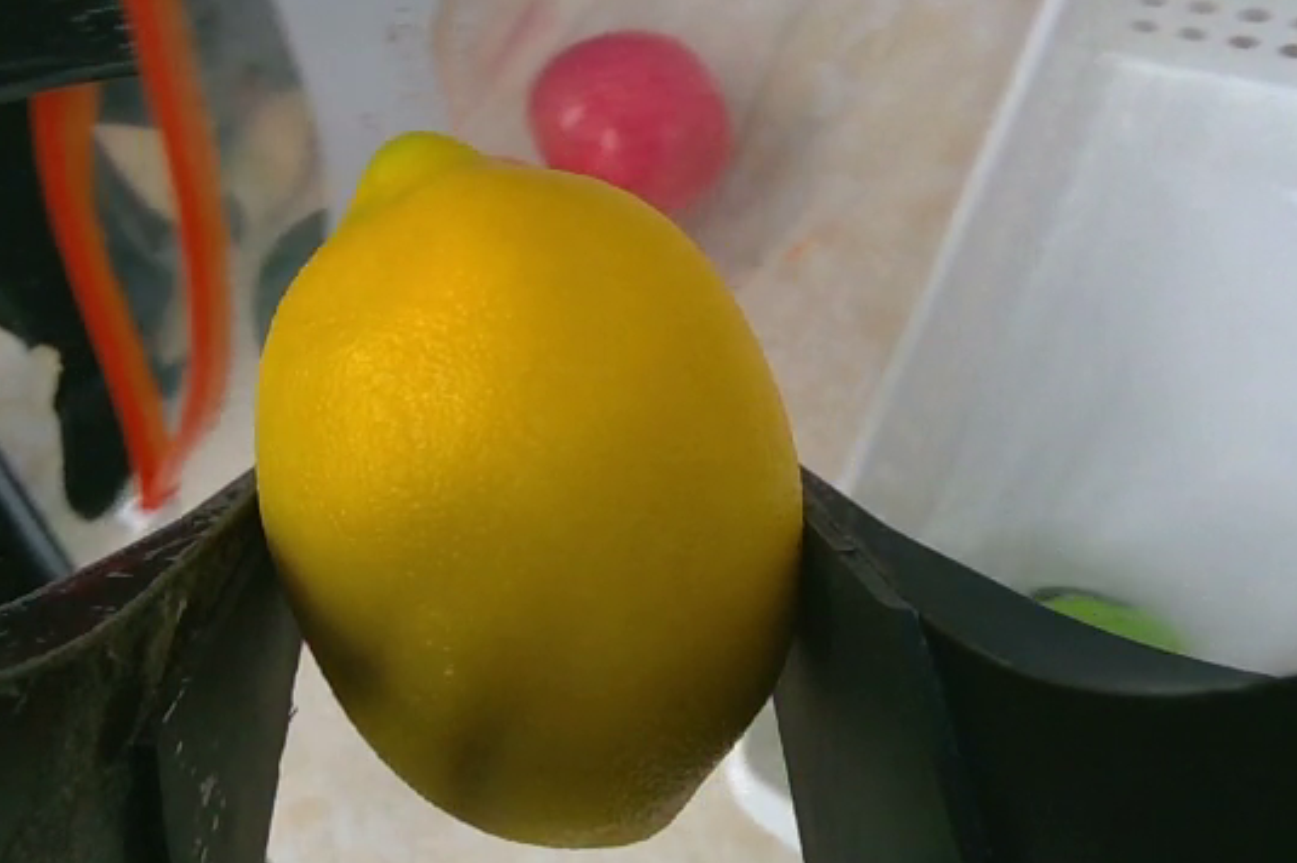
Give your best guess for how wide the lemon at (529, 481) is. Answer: Maybe 2.4 inches.
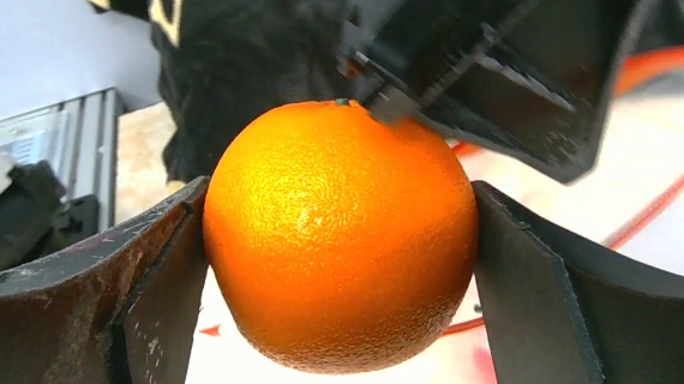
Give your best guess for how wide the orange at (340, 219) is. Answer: Maybe 2.7 inches.
